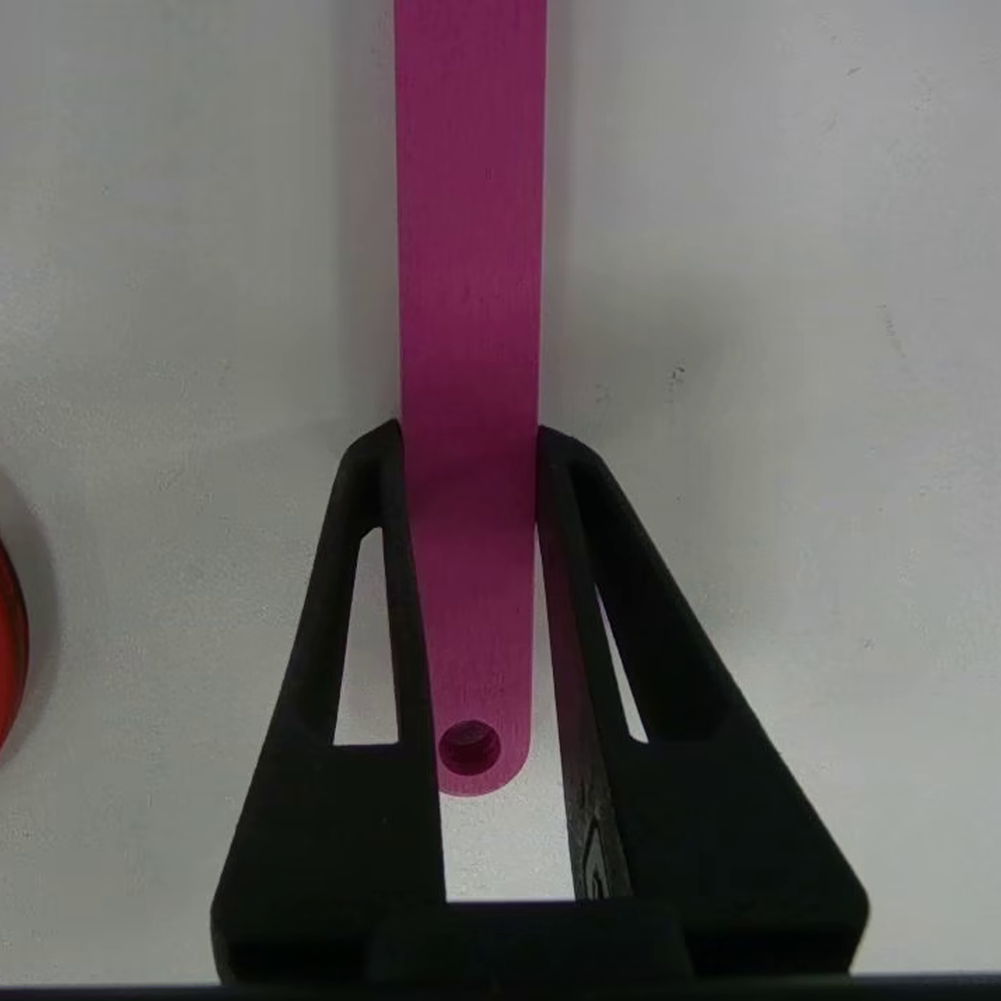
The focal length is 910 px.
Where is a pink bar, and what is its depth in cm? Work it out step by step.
Position in the image: (472, 352)
Edge pixels: (401, 399), (538, 399)
Span in the image = 538 − 401 = 137 px
Actual span ≈ 1.7 cm
Distance from the camera = focal length × actual span / span in the image = 910 × 1.7 / 137 = 11.3 cm
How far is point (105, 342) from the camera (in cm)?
11.8
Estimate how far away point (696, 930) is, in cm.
6.5
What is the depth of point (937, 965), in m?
0.16
